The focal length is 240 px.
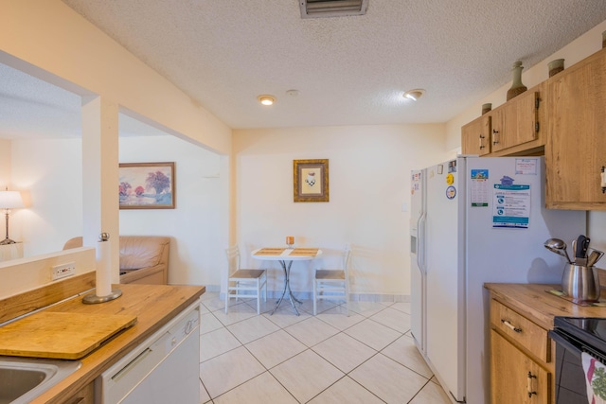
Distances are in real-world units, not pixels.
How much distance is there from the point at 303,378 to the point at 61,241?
14.0ft

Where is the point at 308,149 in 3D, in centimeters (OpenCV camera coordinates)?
(7, -75, 338)

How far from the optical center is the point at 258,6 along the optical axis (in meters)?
1.28

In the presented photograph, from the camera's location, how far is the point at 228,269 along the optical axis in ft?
10.2

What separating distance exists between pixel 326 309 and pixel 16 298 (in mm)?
2702

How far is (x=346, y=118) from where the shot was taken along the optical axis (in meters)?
3.02

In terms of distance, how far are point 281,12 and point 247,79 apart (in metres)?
0.79

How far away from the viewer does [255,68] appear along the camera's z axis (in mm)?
1865

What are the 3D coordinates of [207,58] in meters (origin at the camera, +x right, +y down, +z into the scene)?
(-0.70, -1.06, 1.73)

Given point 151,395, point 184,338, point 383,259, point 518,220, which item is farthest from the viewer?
point 383,259

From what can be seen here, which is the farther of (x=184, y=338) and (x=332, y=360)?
(x=332, y=360)

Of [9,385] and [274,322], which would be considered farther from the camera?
[274,322]

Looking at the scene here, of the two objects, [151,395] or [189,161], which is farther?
[189,161]

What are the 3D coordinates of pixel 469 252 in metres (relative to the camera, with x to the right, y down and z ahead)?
(1.06, 0.32, 1.50)

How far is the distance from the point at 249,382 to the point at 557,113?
2690 millimetres

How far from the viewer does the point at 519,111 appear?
5.16 feet

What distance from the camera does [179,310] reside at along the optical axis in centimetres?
118

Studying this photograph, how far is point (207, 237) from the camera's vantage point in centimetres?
359

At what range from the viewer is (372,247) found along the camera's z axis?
327cm

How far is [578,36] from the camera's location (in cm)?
150

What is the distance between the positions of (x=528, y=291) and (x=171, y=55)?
276 centimetres

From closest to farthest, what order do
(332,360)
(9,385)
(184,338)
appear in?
(9,385), (184,338), (332,360)

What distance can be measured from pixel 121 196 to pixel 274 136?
251cm
